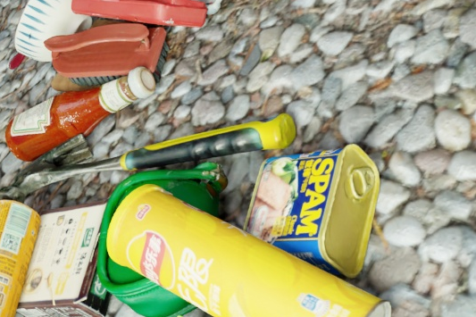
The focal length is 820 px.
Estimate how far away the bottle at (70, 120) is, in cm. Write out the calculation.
Edges: (7, 145), (154, 75)
Actual size across the view ≈ 18.8 cm
Size in pixels = √((154 - 7)² + (145 - 75)²) = 163 px
Depth = focal length · actual size / size in pixels = 820 · 18.8 / 163 = 94.6 cm
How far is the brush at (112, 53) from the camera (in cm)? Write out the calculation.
Edges: (45, 44), (166, 35)
Actual size across the view ≈ 14.1 cm
Size in pixels = √((166 - 45)² + (44 - 35)²) = 121 px
Depth = focal length · actual size / size in pixels = 820 · 14.1 / 121 = 95.6 cm
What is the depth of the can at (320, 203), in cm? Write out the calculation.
Edges: (247, 211), (375, 211)
Actual size across the view ≈ 10.2 cm
Size in pixels = 375 - 247 = 128 px
Depth = focal length · actual size / size in pixels = 820 · 10.2 / 128 = 65.3 cm
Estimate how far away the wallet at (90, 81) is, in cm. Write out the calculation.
Edges: (116, 20), (61, 92)
Actual size across the view ≈ 11.4 cm
Size in pixels = √((116 - 61)² + (92 - 20)²) = 91 px
Depth = focal length · actual size / size in pixels = 820 · 11.4 / 91 = 102.7 cm
